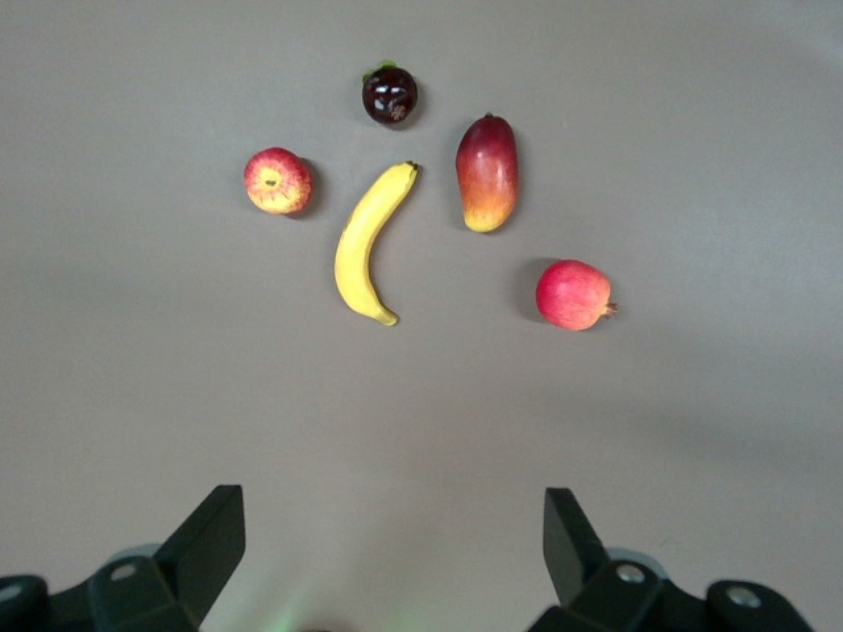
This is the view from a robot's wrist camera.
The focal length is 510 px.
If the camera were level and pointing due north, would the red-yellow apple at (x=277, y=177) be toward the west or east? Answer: west
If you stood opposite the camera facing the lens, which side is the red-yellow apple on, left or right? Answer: right
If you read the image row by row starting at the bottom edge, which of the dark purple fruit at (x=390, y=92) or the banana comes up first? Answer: the banana
